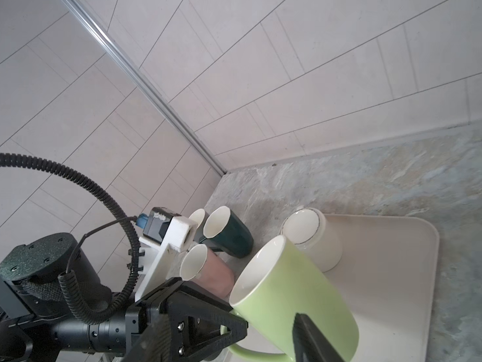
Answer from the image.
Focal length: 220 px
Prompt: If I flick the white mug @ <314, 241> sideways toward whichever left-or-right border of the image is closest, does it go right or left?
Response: right

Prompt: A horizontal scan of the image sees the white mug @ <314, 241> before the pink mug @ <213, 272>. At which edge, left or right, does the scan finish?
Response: left

